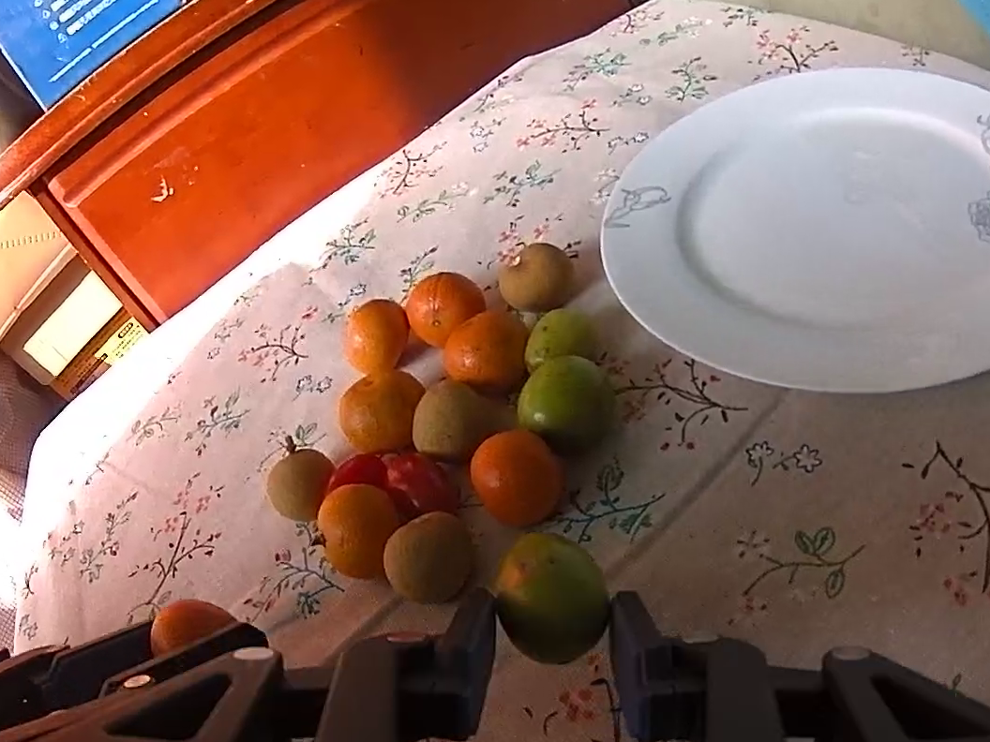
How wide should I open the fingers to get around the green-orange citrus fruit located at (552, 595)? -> Approximately 0.027 metres
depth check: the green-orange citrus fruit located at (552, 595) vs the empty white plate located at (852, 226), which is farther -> The empty white plate
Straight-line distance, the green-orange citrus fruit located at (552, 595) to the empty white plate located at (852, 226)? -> Approximately 0.194 metres
